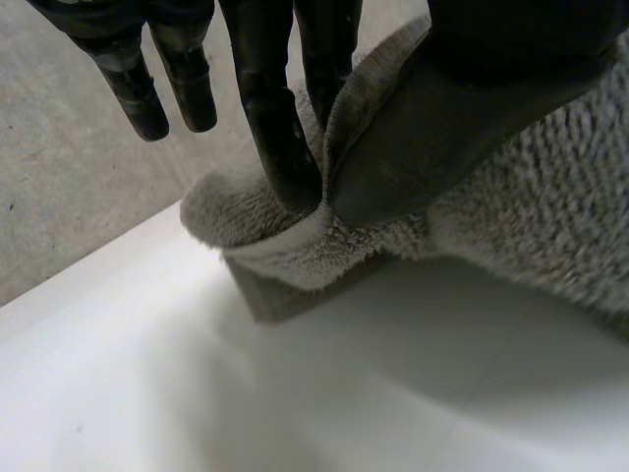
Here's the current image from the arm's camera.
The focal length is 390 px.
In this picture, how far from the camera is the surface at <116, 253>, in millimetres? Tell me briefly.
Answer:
509 millimeters or so.
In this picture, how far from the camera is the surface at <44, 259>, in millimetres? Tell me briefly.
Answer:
510 millimeters or so.
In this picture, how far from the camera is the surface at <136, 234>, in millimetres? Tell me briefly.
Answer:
545 millimeters or so.
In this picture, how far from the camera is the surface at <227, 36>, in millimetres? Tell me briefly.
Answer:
620 millimeters or so.
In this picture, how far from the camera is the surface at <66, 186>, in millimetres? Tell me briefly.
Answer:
514 millimeters or so.
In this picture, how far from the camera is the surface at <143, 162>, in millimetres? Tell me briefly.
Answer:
570 millimeters or so.
